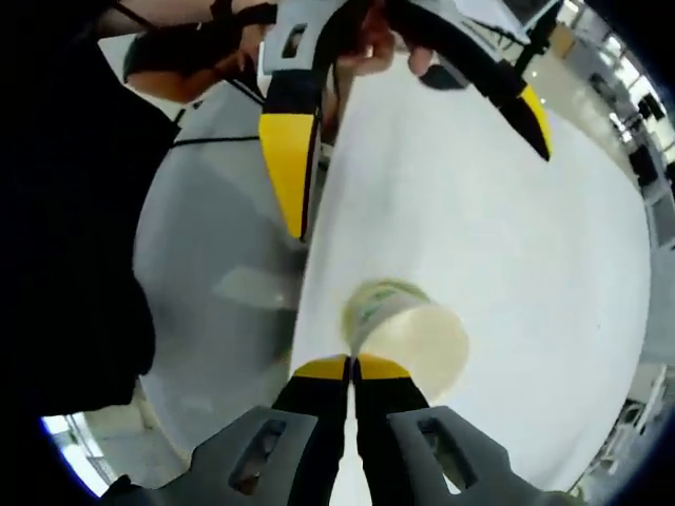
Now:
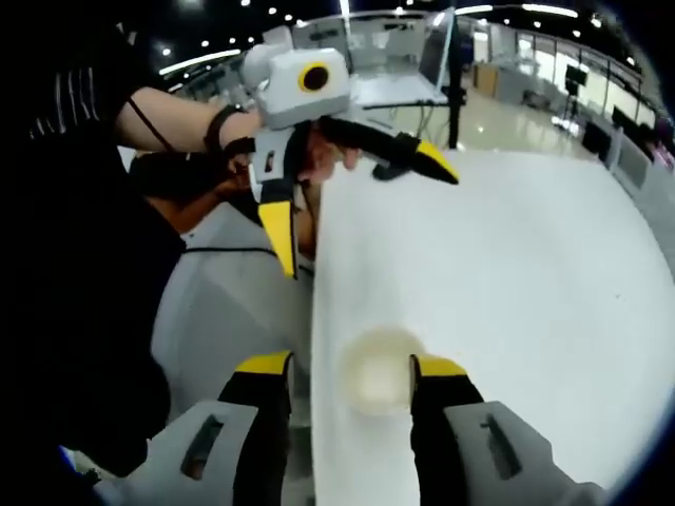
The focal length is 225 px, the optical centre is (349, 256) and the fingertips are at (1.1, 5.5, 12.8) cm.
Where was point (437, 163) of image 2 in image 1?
[536, 123]
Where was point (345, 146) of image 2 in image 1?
[417, 43]
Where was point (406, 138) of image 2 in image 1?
[510, 72]
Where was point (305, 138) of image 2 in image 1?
[360, 14]
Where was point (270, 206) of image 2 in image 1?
[278, 117]
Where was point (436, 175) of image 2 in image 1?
[525, 134]
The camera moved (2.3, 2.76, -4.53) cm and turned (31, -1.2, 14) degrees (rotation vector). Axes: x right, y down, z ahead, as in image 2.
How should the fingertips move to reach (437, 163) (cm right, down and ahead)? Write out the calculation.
In image 1: (536, 123)
Lens distortion: too large to triangulate
Estimated depth ~ 17.1 cm
Right of the camera ~ 7.5 cm
Down from the camera ~ -8.0 cm
Offset = (right, down, depth) - fingertips = (7.5, -8.0, 17.1) - (1.1, 5.5, 12.8) = (6.4, -13.5, 4.3) cm
Is that point where the fingertips would close? no
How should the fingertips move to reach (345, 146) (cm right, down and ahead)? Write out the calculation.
In image 1: (417, 43)
Lens distortion: too large to triangulate
Estimated depth ~ 19.5 cm
Right of the camera ~ -0.4 cm
Down from the camera ~ -10.5 cm
Offset = (right, down, depth) - fingertips = (-0.4, -10.5, 19.5) - (1.1, 5.5, 12.8) = (-1.5, -16.0, 6.7) cm
Is that point where the fingertips would close? no
